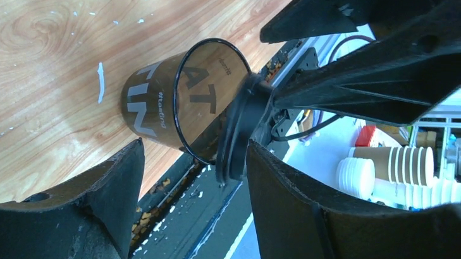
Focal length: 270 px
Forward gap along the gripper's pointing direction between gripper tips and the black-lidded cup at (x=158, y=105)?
0.037 metres
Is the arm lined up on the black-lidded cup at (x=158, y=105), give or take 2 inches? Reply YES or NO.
YES
